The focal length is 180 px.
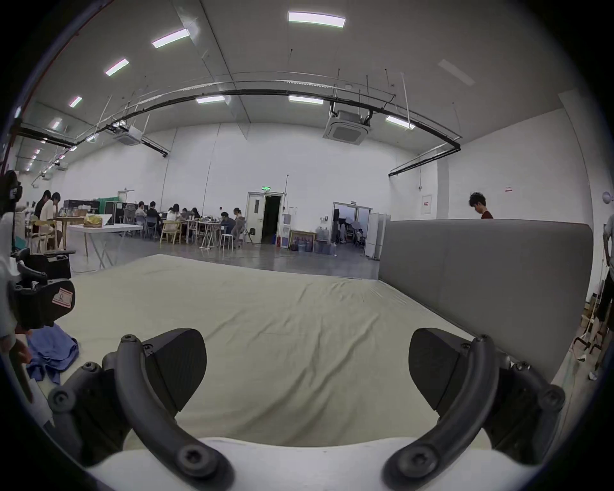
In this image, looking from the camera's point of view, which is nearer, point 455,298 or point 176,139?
point 455,298

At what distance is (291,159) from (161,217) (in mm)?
5546

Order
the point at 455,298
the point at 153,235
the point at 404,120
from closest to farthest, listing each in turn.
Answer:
the point at 455,298, the point at 404,120, the point at 153,235

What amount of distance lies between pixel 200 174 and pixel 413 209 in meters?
10.02

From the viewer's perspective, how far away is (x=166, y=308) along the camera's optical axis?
0.53 metres

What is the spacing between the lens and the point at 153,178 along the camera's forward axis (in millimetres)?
6470

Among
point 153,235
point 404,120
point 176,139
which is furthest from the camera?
point 176,139

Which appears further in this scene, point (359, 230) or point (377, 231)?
point (359, 230)

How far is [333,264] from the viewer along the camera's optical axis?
16.536 ft

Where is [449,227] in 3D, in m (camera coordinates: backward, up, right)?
(-0.744, 0.095, 0.731)

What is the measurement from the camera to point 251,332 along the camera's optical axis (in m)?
0.53

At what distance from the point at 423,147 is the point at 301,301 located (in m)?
9.31

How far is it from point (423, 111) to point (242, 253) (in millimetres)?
7319

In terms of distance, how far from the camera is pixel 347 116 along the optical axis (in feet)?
11.04

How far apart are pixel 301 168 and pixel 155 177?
7254mm

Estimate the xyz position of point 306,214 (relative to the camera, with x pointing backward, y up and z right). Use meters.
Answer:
(-7.442, 1.292, -0.011)

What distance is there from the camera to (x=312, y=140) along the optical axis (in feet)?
23.25

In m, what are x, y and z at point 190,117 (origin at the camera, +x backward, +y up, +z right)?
(-5.651, 5.711, -5.171)

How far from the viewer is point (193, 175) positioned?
6756 millimetres

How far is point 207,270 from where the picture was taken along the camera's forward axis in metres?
1.12

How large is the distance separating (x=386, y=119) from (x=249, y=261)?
22.261 ft

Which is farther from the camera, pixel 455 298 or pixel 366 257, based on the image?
pixel 366 257

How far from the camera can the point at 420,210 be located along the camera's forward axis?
7.58 m
